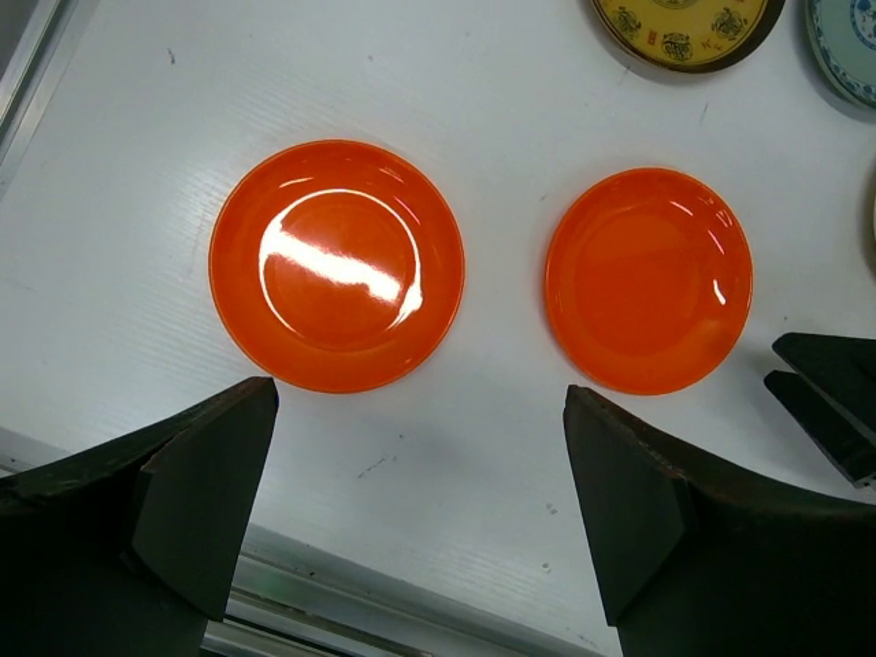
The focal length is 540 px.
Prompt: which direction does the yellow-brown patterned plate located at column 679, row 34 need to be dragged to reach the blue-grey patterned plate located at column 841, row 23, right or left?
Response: Right.

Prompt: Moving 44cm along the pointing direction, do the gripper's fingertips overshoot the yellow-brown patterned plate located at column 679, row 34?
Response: Yep.

